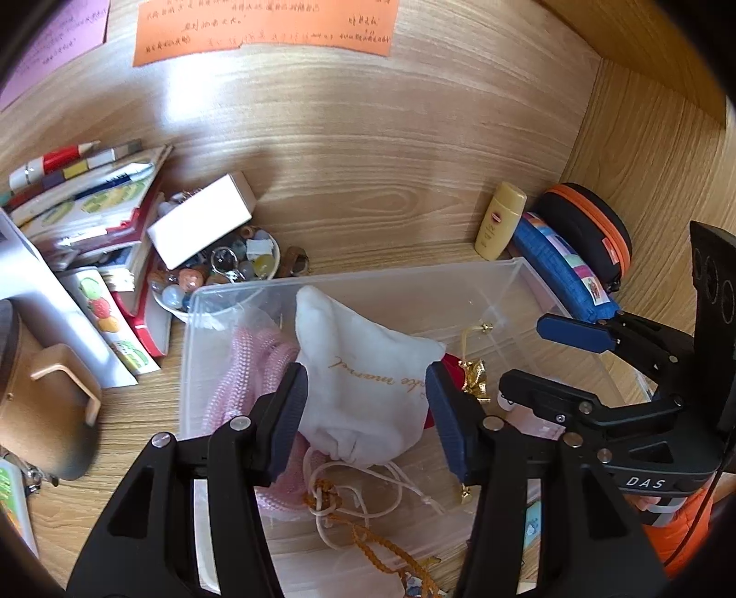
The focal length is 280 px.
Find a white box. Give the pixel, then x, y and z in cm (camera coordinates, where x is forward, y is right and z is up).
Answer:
[203,221], at (15.5, -10.6, 4.9)

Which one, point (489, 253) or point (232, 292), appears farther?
point (489, 253)

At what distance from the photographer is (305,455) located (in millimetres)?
131

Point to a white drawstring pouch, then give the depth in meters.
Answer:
(364, 373), 0.147 meters

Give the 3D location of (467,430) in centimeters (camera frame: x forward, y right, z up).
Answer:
(7.4, 2.9, -3.9)

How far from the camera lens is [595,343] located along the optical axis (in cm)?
14.0

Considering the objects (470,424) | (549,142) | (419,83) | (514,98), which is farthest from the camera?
(549,142)

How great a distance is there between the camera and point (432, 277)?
199 millimetres

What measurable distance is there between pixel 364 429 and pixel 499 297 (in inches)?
7.50

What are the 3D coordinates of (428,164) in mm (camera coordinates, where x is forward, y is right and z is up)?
(270, 64, 140)

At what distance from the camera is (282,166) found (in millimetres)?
219

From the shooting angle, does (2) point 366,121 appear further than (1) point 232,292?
Yes

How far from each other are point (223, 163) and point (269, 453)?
0.222m

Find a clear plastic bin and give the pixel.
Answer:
(520,276)

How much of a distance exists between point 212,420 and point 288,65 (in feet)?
0.787

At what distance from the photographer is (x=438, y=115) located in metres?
0.229

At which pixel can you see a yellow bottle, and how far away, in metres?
(499, 221), 0.308 metres

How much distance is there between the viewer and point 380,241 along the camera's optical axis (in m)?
0.318

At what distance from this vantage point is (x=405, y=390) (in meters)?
0.150

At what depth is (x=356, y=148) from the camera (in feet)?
0.762

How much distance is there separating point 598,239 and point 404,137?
257mm
